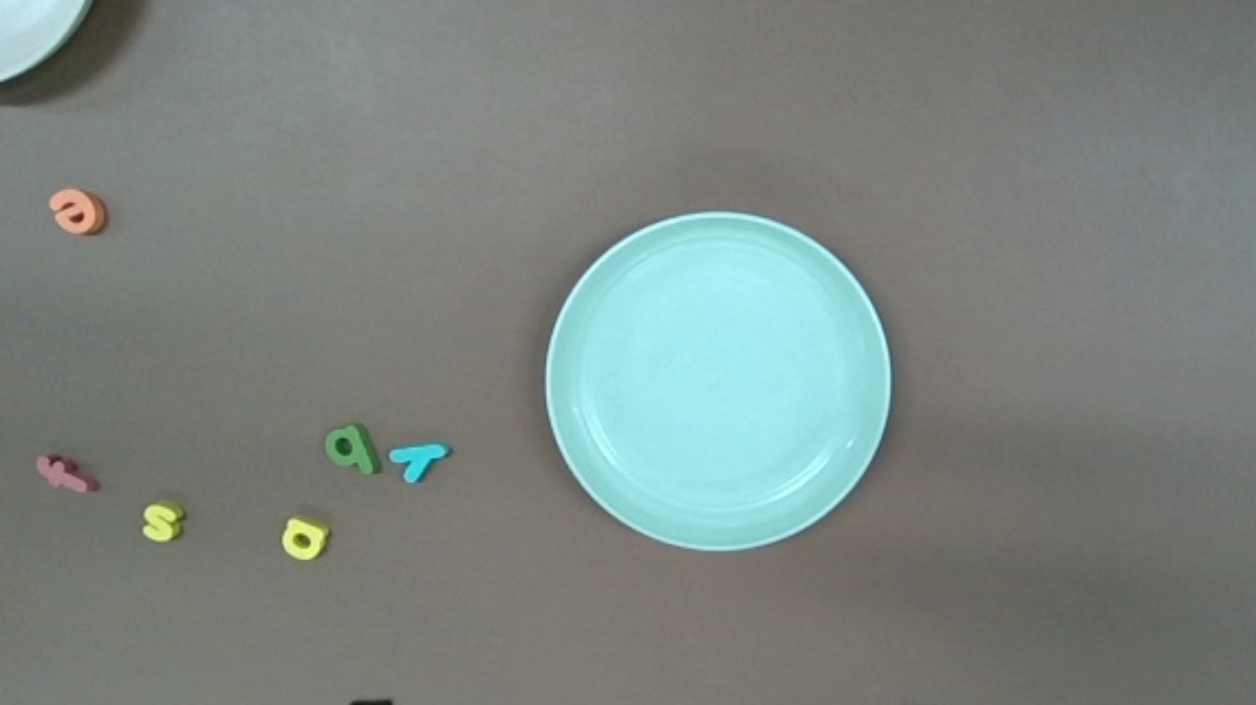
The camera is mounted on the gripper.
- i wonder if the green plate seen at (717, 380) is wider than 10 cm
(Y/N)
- Y.
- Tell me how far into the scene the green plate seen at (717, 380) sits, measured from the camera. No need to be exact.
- The depth is 51 cm.
